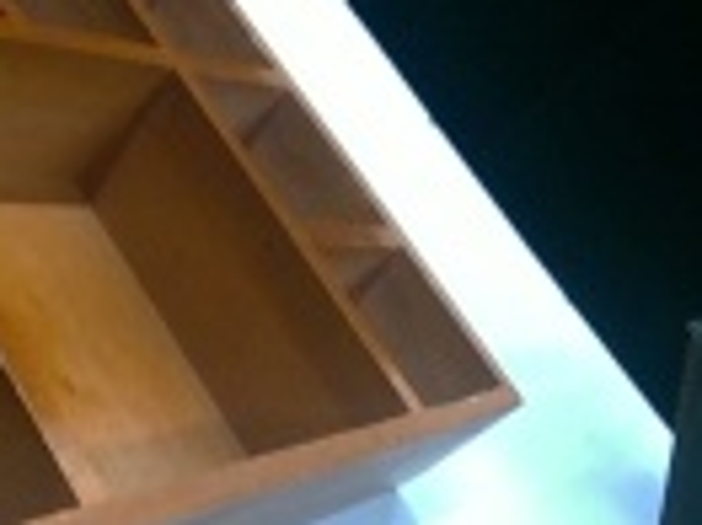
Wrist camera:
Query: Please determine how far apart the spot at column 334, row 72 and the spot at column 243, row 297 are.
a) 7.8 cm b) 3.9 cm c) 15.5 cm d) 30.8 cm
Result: d
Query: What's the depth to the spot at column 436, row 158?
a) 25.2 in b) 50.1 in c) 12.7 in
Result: a
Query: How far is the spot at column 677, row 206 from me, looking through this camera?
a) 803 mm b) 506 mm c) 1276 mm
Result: c
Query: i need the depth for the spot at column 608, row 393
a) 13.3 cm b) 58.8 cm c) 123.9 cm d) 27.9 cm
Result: b
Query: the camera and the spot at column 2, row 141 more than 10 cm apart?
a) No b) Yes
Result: b
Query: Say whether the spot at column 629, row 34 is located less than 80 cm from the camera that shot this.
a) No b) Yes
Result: a
